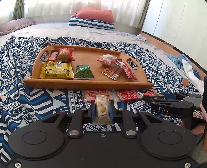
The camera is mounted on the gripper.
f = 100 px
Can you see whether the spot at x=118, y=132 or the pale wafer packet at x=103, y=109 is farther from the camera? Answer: the pale wafer packet at x=103, y=109
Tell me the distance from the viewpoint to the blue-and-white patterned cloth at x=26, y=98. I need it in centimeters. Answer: 14.7 centimeters
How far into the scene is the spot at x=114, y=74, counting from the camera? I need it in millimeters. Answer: 293 millimeters
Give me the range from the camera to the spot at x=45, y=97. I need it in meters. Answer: 0.179 meters
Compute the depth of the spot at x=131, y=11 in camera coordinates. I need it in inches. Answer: 53.2 inches
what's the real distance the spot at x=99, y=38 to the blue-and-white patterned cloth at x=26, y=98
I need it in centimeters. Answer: 66.5 centimeters
